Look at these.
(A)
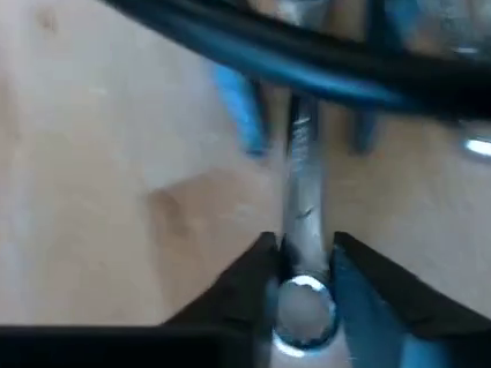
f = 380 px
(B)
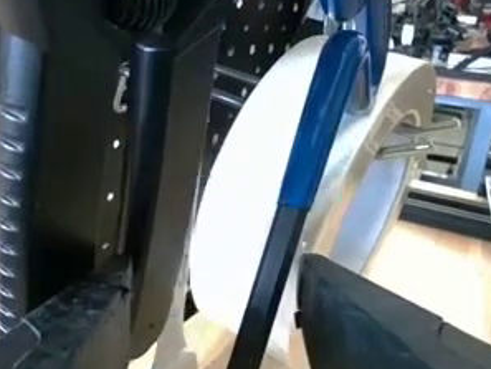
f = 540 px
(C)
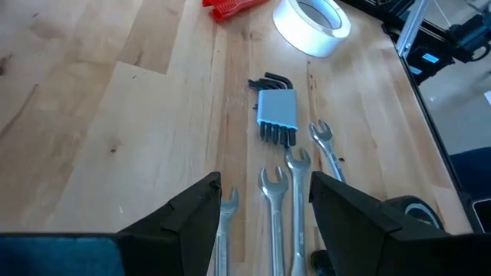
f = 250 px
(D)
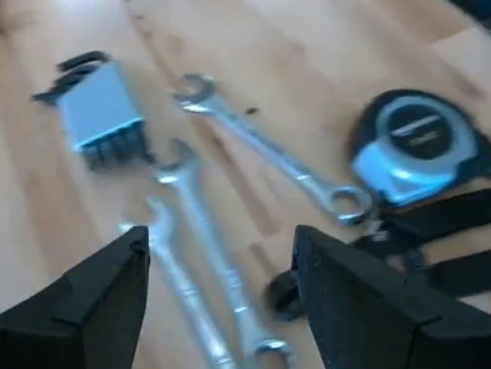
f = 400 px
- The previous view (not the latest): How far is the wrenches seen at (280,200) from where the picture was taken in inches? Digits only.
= 8.8
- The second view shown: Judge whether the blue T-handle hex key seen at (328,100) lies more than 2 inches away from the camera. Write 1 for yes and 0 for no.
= 1
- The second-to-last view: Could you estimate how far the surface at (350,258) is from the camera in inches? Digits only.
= 2.9
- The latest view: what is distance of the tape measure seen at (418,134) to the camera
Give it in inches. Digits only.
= 8.7
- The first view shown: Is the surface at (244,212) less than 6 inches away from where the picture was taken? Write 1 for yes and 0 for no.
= 1
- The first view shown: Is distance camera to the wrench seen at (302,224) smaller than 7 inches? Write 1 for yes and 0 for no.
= 1
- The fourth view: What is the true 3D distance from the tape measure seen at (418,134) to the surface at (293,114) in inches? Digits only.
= 2.9
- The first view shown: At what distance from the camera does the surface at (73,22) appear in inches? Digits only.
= 5.4
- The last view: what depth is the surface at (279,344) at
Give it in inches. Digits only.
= 7.3
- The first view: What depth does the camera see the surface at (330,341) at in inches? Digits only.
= 3.7
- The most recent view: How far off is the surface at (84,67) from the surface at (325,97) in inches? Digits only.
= 6.3
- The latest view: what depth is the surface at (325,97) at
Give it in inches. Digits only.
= 10.7
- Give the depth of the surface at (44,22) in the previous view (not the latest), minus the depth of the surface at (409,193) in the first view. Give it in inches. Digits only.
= 4.7
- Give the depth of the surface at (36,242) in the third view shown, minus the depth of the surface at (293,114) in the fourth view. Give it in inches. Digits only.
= -8.9
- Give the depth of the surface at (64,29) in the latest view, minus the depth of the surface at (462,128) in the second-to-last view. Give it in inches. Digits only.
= -76.7
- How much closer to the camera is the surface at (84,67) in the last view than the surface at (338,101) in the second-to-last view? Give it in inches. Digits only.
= 3.3
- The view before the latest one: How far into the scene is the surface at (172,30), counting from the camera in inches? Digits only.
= 10.8
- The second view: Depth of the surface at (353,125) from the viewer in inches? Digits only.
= 5.9
